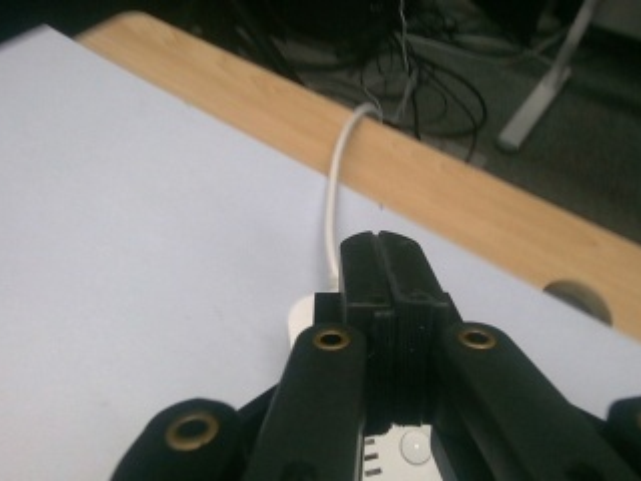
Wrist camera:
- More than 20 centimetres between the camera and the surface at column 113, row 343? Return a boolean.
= true
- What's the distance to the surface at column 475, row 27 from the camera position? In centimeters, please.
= 176.9
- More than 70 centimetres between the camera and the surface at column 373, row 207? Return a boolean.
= false
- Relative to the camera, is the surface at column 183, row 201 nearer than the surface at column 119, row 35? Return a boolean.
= true
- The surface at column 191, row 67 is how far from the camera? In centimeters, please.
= 44.3
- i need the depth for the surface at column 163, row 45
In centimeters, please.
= 46.5
